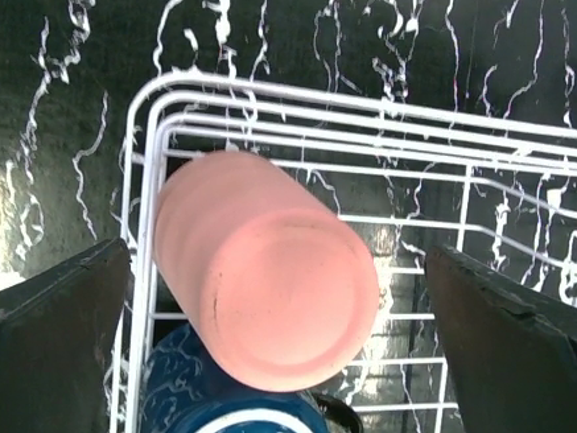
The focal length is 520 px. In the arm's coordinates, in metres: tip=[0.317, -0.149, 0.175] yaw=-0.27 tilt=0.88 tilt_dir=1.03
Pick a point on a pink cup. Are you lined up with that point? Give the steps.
Pink cup: at (264, 268)
Going straight down, the gripper lands at: (270, 249)
Offset right in the picture ≈ -0.002 m
Offset up in the picture ≈ -0.006 m
Picture right, in the arm's axes = (cos(yaw), sin(yaw)) = (cos(-0.27), sin(-0.27)) = (0.964, -0.267)
Picture up, in the arm's axes = (-sin(yaw), cos(yaw)) = (0.267, 0.964)
Move = offset right × picture right + offset up × picture up = -0.002 × (0.964, -0.267) + (-0.006) × (0.267, 0.964) = (-0.004, -0.005) m
Goal = tip + move = (0.317, -0.149) + (-0.004, -0.005) = (0.313, -0.154) m
Distance to move = √((-0.004)² + (-0.005)²) = 0.006 m
Lined up (within 0.02 m)? 0.006 < 0.02, so yes
